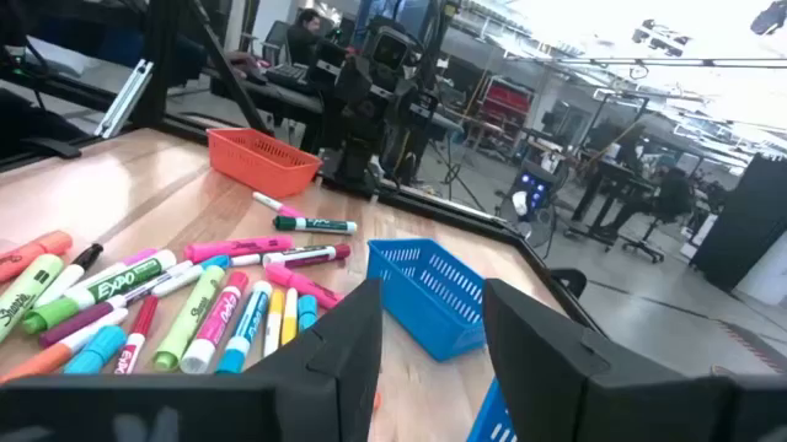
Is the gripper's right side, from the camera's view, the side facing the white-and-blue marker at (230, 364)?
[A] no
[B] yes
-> [A] no
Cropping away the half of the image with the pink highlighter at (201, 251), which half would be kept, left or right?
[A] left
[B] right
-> [B] right
